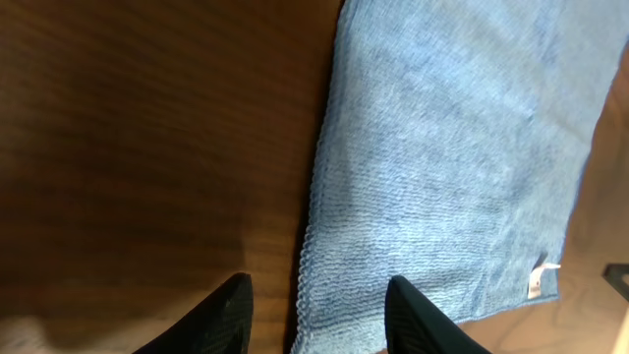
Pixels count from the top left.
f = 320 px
To centre the blue cloth at 473,78 in the shot, which way should the camera pan, right or left?
A: left
B: right
B
Is the tag at 536,274 most distant from the left or right edge of the photo?
A: right
B: left
B
